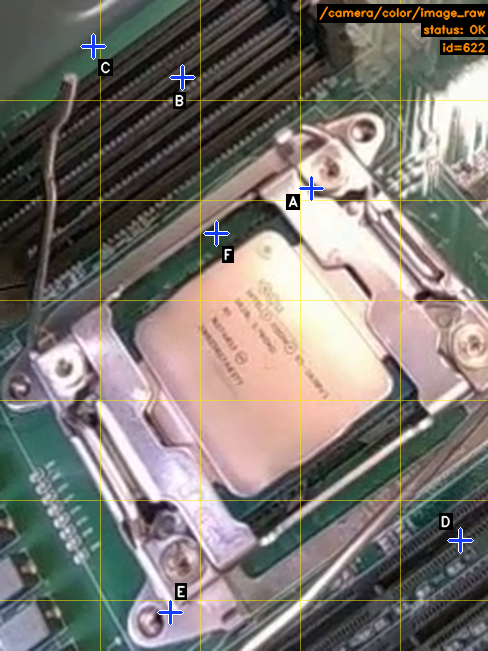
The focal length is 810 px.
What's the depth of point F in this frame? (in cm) 18.0
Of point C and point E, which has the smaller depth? point E
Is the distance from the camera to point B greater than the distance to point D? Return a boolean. True
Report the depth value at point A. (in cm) 17.4
